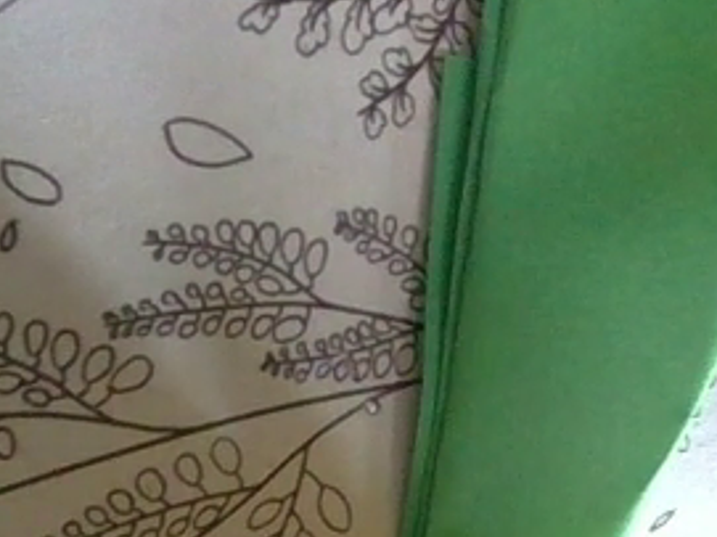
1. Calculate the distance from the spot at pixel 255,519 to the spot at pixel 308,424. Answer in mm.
9
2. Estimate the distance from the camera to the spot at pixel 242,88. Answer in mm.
80
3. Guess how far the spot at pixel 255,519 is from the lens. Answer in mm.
85
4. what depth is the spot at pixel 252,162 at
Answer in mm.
81
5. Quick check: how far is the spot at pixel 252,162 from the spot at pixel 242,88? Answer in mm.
6
